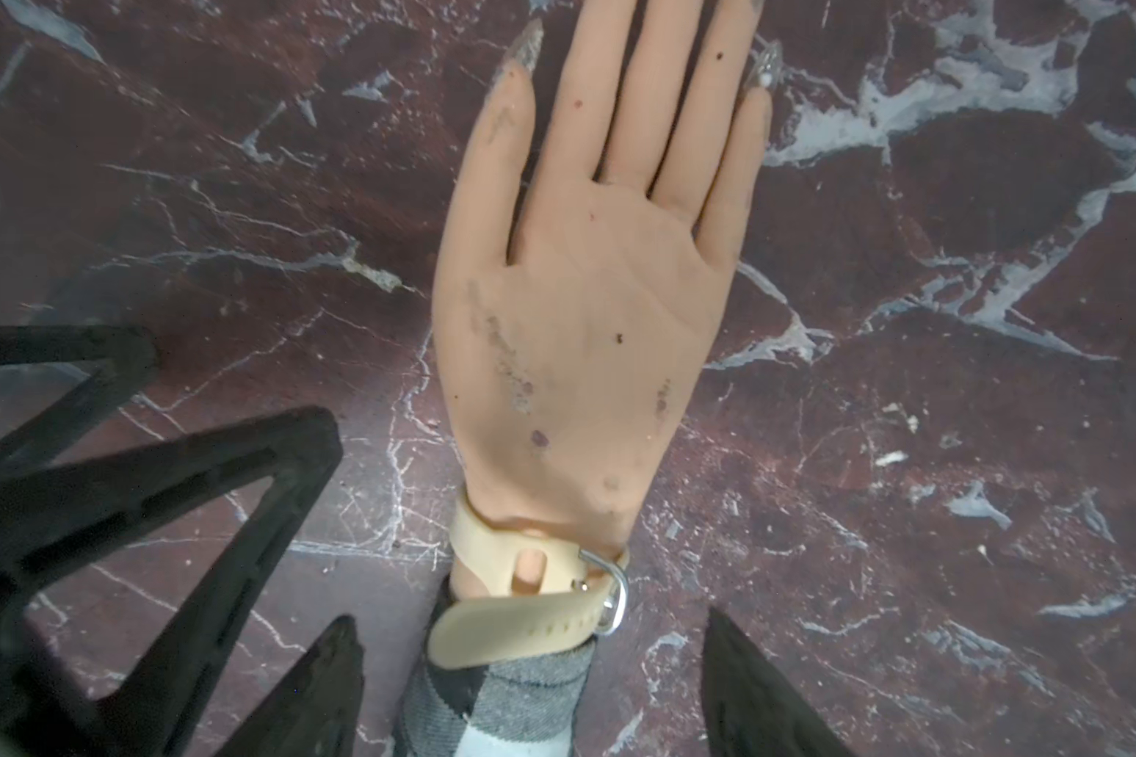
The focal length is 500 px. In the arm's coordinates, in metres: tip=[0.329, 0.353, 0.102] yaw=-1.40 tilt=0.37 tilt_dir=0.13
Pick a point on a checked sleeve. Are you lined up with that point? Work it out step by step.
Checked sleeve: pixel (492, 733)
Spot straight below the gripper: (529, 544)
Offset right in the image ≈ -0.010 m
Offset up in the image ≈ -0.053 m
Image right, in the arm's axes = (cos(yaw), sin(yaw)) = (cos(-1.40), sin(-1.40)) = (0.170, -0.985)
Image up, in the arm's axes = (-sin(yaw), cos(yaw)) = (0.985, 0.170)
Move = offset right × image right + offset up × image up = -0.010 × (0.170, -0.985) + (-0.053) × (0.985, 0.170) = (-0.054, 0.001) m
New position = tip + move = (0.329, 0.353) + (-0.054, 0.001) = (0.275, 0.354) m
Length of the move = √((-0.054)² + 0.001²) = 0.054 m
Lined up (within 0.02 m)? 0.054 ≥ 0.02, so no
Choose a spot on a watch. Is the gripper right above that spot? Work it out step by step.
Watch: pixel (522, 631)
Spot straight below the gripper: (529, 544)
Offset right in the image ≈ -0.002 m
Offset up in the image ≈ -0.019 m
Image right, in the arm's axes = (cos(yaw), sin(yaw)) = (cos(-1.40), sin(-1.40)) = (0.170, -0.985)
Image up, in the arm's axes = (-sin(yaw), cos(yaw)) = (0.985, 0.170)
Move = offset right × image right + offset up × image up = -0.002 × (0.170, -0.985) + (-0.019) × (0.985, 0.170) = (-0.019, -0.001) m
New position = tip + move = (0.329, 0.353) + (-0.019, -0.001) = (0.310, 0.352) m
Length of the move = √((-0.019)² + (-0.001)²) = 0.019 m
Lined up (within 0.02 m)? 0.019 < 0.02, so yes
